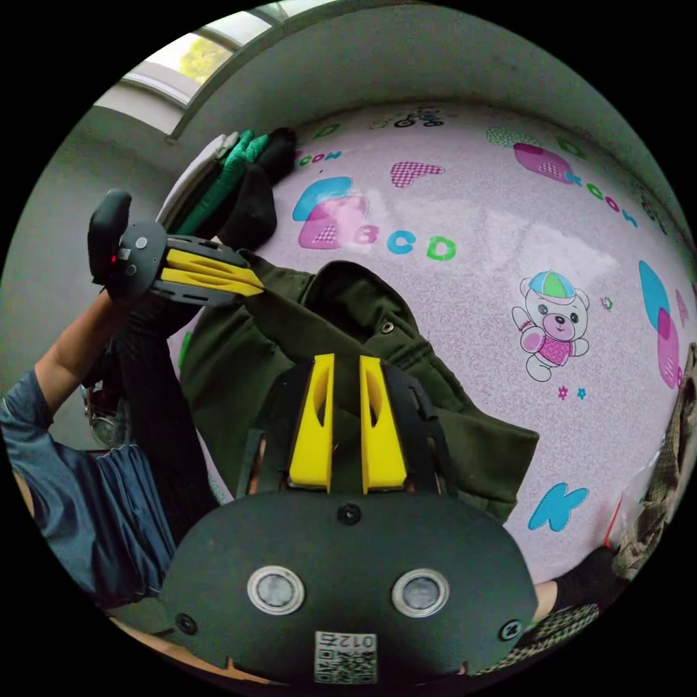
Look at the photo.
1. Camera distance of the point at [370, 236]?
24 cm
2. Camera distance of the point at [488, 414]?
17 cm
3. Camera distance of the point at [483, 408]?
17 cm
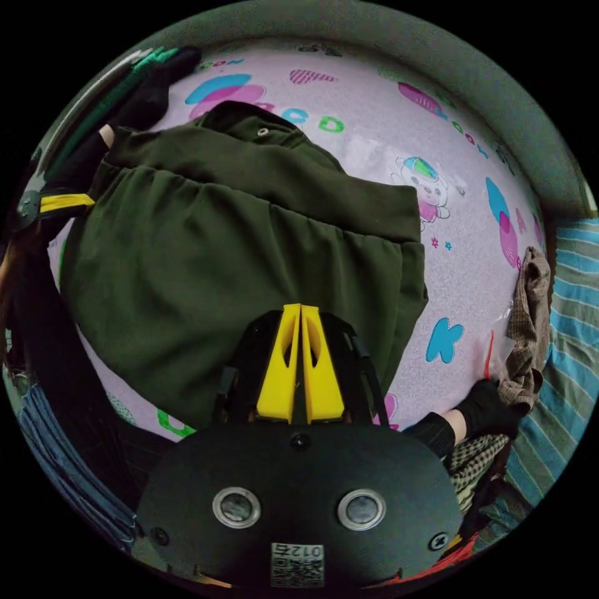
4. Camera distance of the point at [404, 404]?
20 cm
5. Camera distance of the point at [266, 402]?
6 cm
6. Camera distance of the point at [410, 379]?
20 cm
